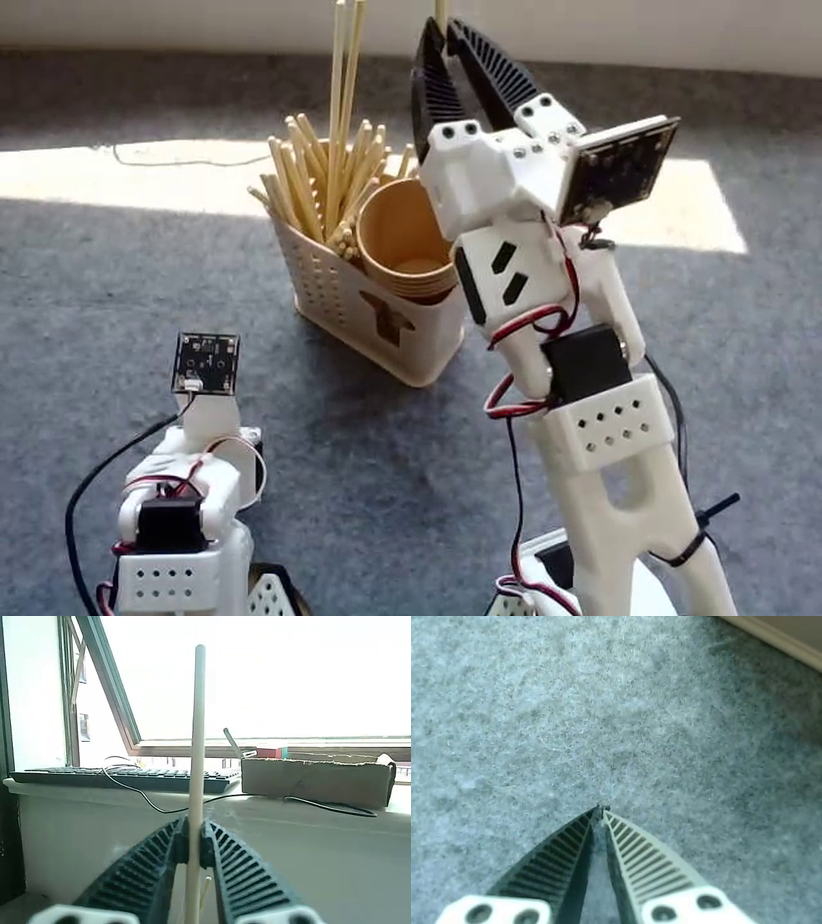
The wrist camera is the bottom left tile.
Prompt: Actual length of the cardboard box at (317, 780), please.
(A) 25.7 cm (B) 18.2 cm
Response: B

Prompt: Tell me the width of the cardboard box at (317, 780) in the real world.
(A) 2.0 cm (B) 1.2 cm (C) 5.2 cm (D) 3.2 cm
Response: C

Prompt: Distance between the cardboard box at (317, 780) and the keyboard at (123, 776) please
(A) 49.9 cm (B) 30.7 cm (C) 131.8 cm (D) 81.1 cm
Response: B

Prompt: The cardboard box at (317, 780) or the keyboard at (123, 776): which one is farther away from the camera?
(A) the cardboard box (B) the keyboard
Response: B

